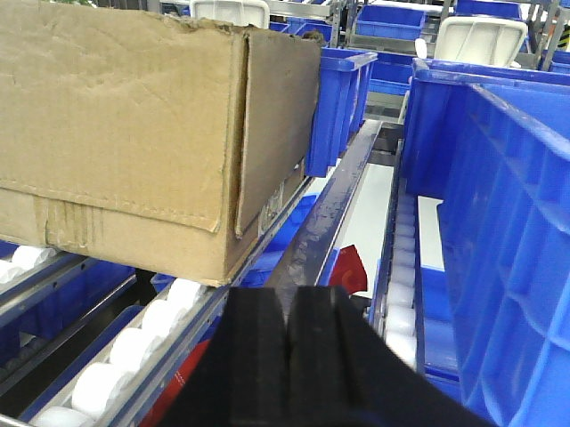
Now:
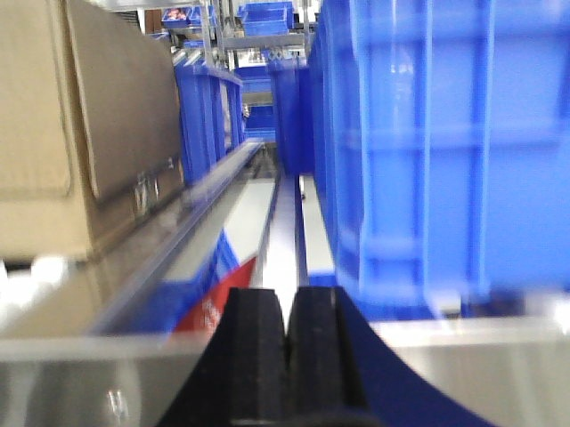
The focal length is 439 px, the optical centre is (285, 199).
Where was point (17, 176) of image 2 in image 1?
[172, 208]
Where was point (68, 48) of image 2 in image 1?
[242, 95]
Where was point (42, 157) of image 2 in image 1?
[197, 197]
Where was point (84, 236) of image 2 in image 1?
[219, 272]
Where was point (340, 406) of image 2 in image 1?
on the gripper
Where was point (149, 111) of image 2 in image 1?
[290, 123]
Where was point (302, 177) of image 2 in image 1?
[424, 197]
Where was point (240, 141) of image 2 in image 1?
[359, 123]
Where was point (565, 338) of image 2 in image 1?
out of view
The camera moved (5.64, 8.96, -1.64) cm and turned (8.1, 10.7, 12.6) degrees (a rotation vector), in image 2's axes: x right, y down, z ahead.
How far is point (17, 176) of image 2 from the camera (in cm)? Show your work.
Same point in image 1: (172, 208)
Lens distortion: small
Corrected for the turn = (172, 208) rotated by (-8.1, -10.7, -12.6) degrees = (89, 310)
Parallax in y = 310 − 176 = 134 px
Pixels from centre = 310 − 199 = 111 px
Depth = (focal length × move down − pixels from centre × move ahead) ÷ parallax = (439 × 8.96 − 111 × (-1.64)) ÷ 134 = (3933.44 − (-182.04)) ÷ 134 = 4115.48 ÷ 134 = 30.7 cm
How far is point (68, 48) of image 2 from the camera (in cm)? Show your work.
Same point in image 1: (242, 95)
Lens distortion: small
Corrected for the turn = (242, 95) rotated by (-8.1, -10.7, -12.6) degrees = (143, 177)
Parallax in y = 177 − 48 = 129 px
Pixels from centre = 177 − 199 = -22 px
Depth = (focal length × move down − pixels from centre × move ahead) ÷ parallax = (439 × 8.96 − (-22) × (-1.64)) ÷ 129 = (3933.44 − 36.08) ÷ 129 = 3897.36 ÷ 129 = 30.2 cm
